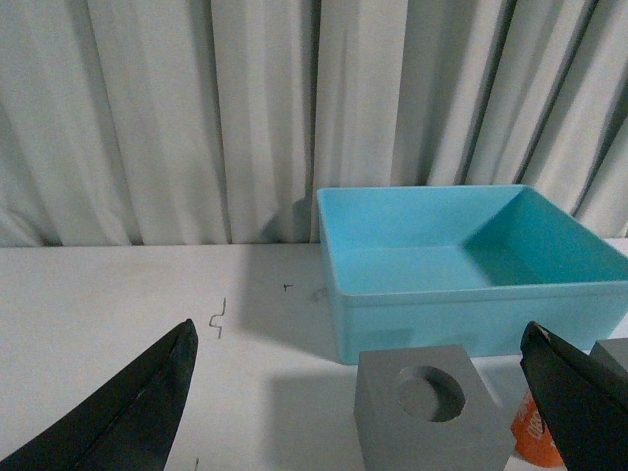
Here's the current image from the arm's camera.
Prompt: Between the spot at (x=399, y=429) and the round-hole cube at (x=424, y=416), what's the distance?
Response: The distance of the spot at (x=399, y=429) from the round-hole cube at (x=424, y=416) is about 30 mm.

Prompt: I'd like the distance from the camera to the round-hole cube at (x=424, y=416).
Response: By my estimate, the round-hole cube at (x=424, y=416) is 289 mm from the camera.

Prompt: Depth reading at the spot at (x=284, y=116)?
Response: In this image, the depth of the spot at (x=284, y=116) is roughly 518 mm.

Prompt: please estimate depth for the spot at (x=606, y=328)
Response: The distance between the lens and the spot at (x=606, y=328) is 421 mm.

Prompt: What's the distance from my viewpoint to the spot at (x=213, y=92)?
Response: From where the picture was taken, the spot at (x=213, y=92) is about 506 mm away.

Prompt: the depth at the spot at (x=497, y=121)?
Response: The spot at (x=497, y=121) has a depth from the camera of 544 mm.

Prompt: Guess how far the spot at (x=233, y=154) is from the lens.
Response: The distance from the camera to the spot at (x=233, y=154) is 537 mm.

